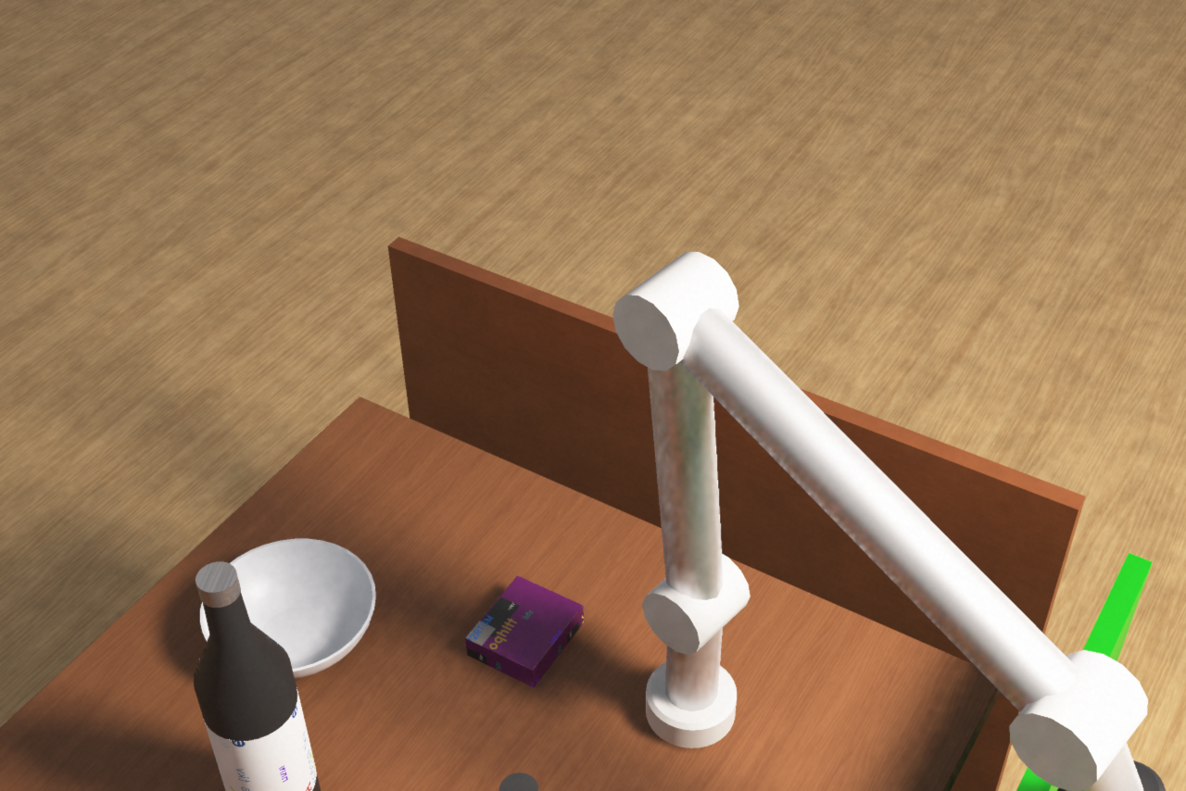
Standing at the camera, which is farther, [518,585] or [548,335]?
[548,335]

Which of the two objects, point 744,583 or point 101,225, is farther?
point 101,225

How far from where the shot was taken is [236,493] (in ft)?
8.070

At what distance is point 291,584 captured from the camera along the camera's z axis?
1477 mm

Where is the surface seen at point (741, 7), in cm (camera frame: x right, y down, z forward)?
(36.4, -94.9, 367.5)

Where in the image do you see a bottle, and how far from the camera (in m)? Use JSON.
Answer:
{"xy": [248, 696], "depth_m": 1.150}

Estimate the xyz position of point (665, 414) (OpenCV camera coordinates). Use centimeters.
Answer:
(5.4, 1.4, 111.9)

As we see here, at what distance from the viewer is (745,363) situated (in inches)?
41.14

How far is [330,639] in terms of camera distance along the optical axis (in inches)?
56.54

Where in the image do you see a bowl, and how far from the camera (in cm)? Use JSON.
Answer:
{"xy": [306, 599], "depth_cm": 147.2}

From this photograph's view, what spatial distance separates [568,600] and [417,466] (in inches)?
10.66

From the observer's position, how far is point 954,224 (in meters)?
2.993

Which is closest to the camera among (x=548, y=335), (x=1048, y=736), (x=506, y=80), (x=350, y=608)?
(x=1048, y=736)

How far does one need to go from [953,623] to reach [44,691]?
2.832ft

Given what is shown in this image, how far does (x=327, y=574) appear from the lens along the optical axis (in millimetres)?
1475

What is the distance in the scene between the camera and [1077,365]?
2.672 meters

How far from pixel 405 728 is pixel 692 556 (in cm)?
34.5

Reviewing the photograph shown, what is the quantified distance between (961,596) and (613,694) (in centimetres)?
48.3

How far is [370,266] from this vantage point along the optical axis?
2914 mm
